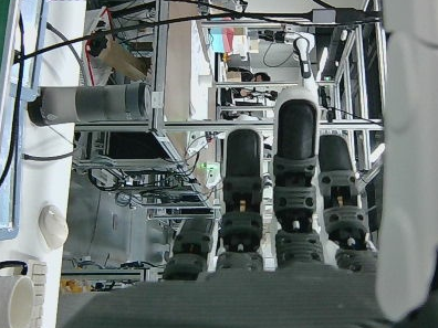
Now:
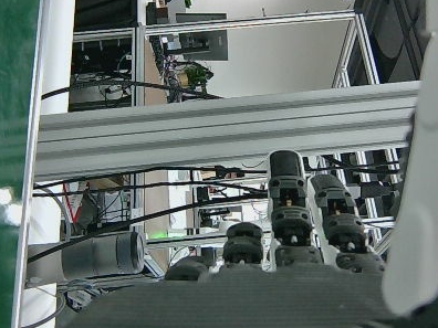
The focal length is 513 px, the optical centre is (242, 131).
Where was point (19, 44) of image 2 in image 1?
out of view
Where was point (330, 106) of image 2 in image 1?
out of view
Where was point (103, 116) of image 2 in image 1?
out of view
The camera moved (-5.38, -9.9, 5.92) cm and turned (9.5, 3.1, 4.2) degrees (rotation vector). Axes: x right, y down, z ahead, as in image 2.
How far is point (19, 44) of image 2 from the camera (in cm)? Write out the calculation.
Match in image 1: out of view, so can't triangulate
Depth ~ 34.8 cm
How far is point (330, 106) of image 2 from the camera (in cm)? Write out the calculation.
Match in image 1: out of view, so can't triangulate
Depth ~ 50.8 cm
